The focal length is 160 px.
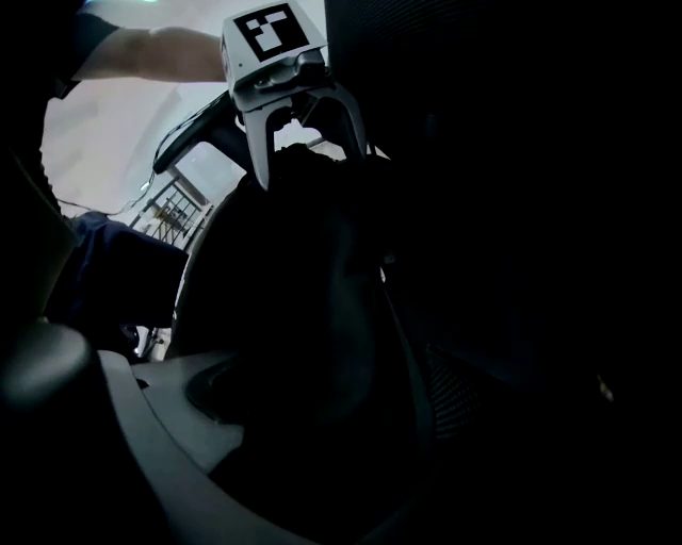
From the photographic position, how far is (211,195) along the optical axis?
265.9cm

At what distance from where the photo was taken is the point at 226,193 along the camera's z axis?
8.820ft

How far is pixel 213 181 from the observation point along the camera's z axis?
245.0 centimetres
